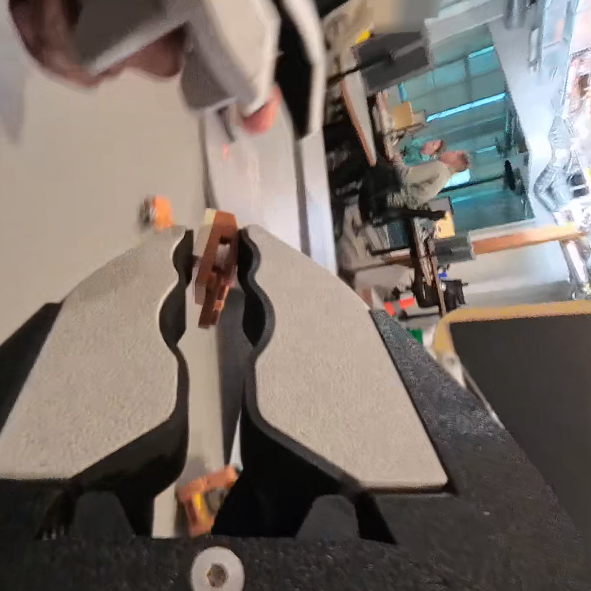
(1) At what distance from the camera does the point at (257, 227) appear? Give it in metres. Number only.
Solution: 0.124
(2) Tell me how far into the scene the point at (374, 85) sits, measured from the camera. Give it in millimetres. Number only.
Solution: 2069
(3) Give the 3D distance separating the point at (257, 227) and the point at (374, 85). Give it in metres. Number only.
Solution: 2.188
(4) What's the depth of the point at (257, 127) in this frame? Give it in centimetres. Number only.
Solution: 17.0
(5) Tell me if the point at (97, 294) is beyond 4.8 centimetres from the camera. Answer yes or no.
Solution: Yes
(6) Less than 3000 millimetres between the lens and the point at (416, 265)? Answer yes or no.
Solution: No
